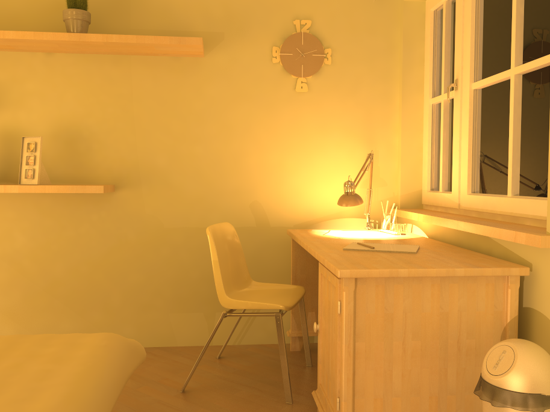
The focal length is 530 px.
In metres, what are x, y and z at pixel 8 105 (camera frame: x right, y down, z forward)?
(-1.53, -0.58, 3.07)

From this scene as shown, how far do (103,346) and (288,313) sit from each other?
1.57m

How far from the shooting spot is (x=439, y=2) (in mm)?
2989

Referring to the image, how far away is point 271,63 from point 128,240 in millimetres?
1363

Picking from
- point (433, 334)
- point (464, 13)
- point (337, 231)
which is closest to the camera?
point (433, 334)

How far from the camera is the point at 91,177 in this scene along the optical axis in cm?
313

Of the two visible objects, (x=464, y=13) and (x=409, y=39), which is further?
(x=409, y=39)

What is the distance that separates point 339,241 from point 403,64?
1319mm

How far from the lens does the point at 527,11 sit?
2177 millimetres

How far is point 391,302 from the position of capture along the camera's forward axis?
6.05 feet

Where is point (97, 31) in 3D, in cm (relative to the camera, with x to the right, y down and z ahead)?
(-103, -101, 310)

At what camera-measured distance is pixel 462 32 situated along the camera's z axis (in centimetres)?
271

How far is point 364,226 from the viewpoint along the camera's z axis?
10.9 ft

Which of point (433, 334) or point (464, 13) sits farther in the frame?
point (464, 13)

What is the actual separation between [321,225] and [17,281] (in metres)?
1.82

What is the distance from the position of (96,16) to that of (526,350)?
2.79 meters

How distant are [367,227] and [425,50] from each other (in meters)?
1.13

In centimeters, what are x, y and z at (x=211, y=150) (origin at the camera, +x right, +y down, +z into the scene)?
(-38, -34, 320)

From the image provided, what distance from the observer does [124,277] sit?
3.19 metres

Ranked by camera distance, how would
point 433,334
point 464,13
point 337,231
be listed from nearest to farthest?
point 433,334
point 464,13
point 337,231

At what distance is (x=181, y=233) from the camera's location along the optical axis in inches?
126

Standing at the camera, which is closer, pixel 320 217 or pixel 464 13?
pixel 464 13

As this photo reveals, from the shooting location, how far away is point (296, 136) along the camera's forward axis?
3.24 m
